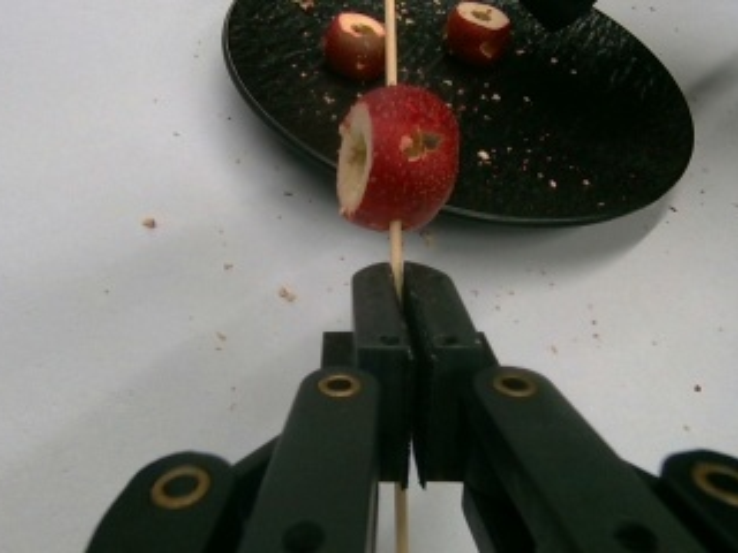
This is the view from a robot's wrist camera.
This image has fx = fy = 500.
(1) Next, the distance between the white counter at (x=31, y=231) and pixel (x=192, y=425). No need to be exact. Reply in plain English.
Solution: I'd say 88mm.
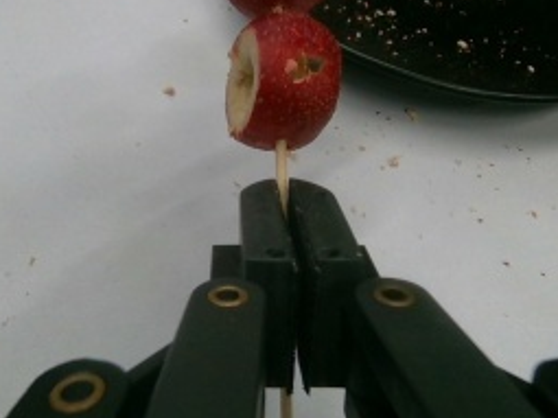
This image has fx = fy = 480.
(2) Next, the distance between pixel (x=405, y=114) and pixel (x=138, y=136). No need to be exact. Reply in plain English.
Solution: I'd say 107mm.
